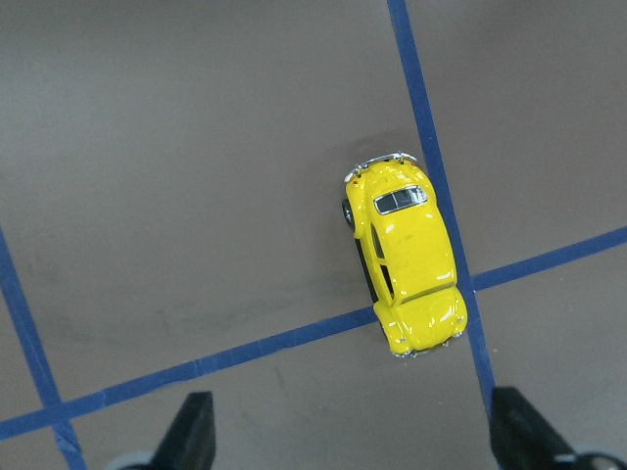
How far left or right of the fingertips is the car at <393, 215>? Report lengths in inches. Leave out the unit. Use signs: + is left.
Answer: -1.1
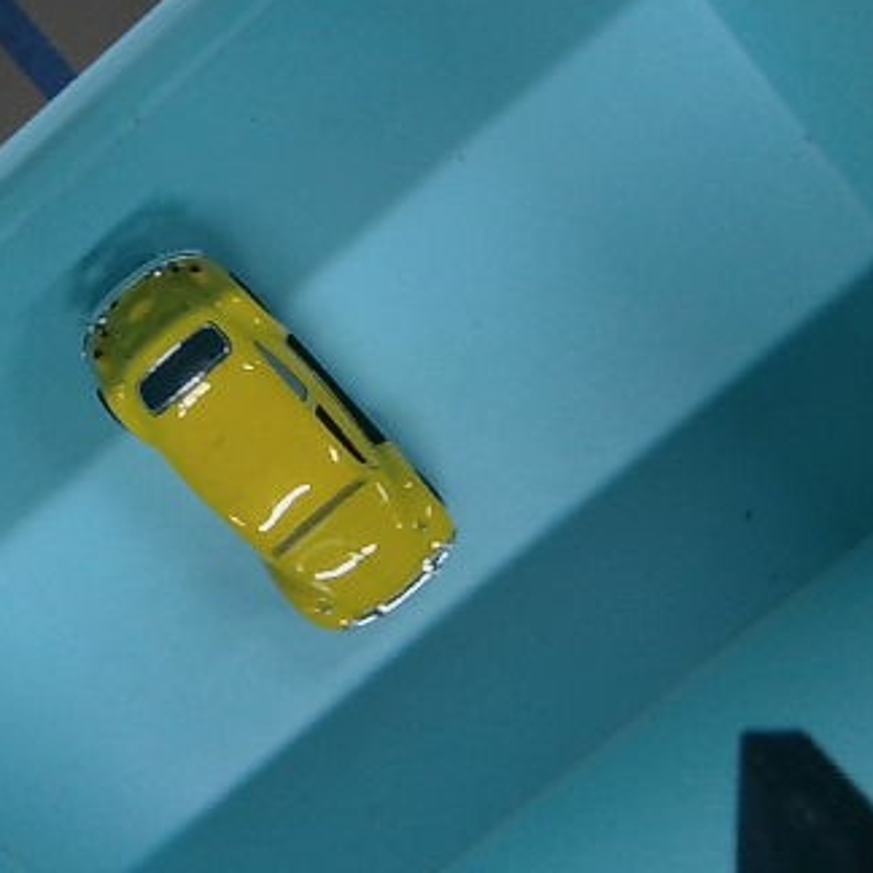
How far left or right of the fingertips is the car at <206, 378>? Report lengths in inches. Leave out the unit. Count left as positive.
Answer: 1.0
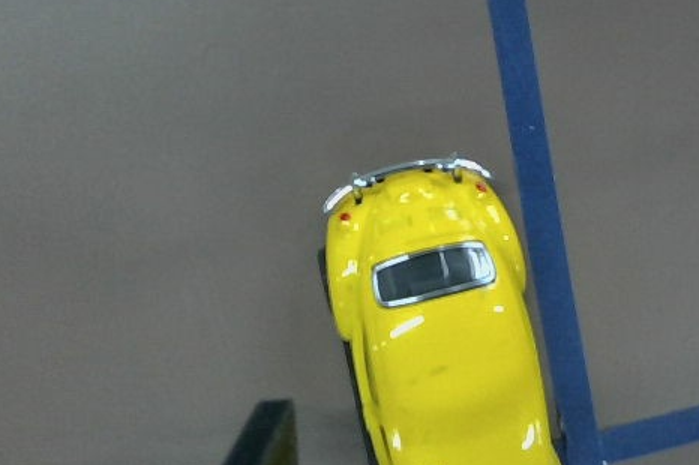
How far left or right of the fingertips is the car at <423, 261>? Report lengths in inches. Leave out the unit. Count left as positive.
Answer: 0.7
